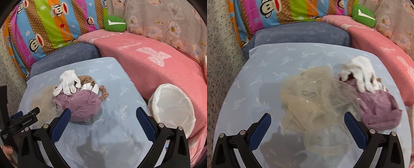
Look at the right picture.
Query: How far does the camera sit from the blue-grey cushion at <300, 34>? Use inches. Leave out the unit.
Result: 19.2
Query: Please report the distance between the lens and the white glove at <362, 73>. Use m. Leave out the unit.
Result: 0.182
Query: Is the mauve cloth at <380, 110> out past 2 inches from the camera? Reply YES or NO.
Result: YES
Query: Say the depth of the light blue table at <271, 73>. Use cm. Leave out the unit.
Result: 26.3
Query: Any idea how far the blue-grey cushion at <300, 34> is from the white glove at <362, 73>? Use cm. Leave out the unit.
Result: 45.2
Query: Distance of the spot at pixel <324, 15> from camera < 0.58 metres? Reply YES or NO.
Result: NO
